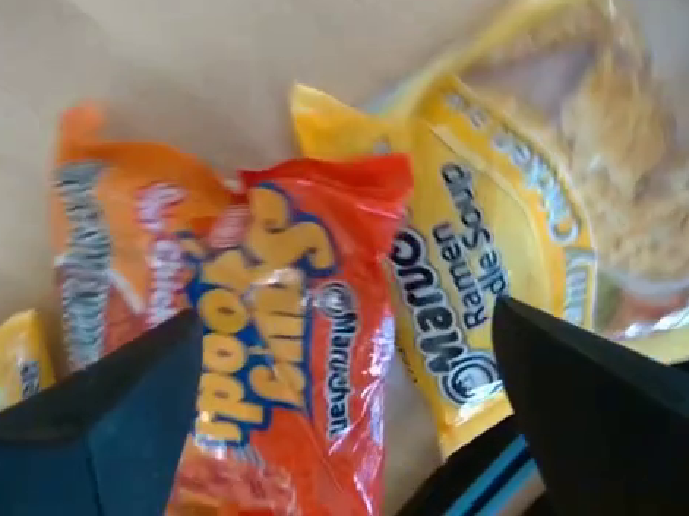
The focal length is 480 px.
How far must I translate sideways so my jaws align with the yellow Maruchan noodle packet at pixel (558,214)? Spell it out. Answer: right seven centimetres
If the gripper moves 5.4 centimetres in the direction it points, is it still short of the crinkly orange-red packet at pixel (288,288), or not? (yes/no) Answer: no
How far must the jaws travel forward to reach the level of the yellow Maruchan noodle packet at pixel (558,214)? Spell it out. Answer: five centimetres
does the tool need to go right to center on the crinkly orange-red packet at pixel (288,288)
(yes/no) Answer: no
